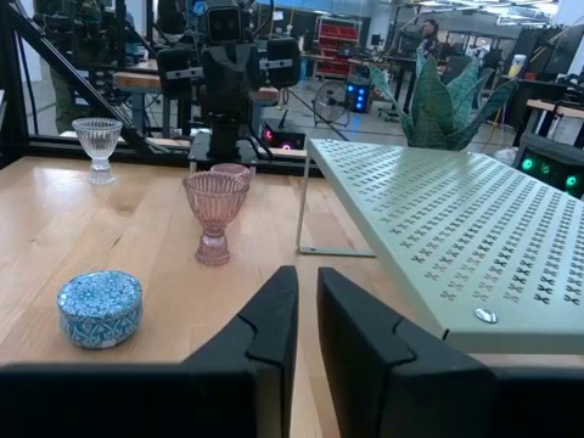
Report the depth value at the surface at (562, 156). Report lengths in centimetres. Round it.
304 cm.

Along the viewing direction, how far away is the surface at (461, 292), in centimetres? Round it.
19 cm.

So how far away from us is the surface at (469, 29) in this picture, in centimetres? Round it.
426 cm.

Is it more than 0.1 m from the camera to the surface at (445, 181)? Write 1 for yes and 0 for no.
1

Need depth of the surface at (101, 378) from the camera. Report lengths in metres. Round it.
0.03 m.

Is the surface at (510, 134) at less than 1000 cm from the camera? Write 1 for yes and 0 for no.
1

